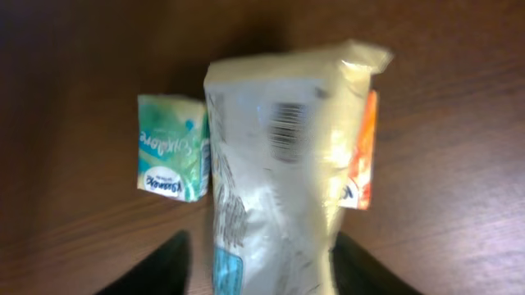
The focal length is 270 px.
<question>Suppose the picture is drawn on a screen starting at its bottom row. Which shows up first, the red packet near column 358, row 189 or the barcode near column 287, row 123?</question>
<answer>the red packet</answer>
<question>Which edge of the photo, right or left, is the red packet near column 358, row 189 farther from?</question>
<answer>left</answer>
<question>If objects were handed over in order from the top of the image to the bottom, which of the barcode or the red packet near column 358, row 189 would be handed over first?</question>
<answer>the barcode</answer>
<question>Should the camera pan right to bring the red packet near column 358, row 189 to the centre of the shot?</question>
<answer>yes</answer>
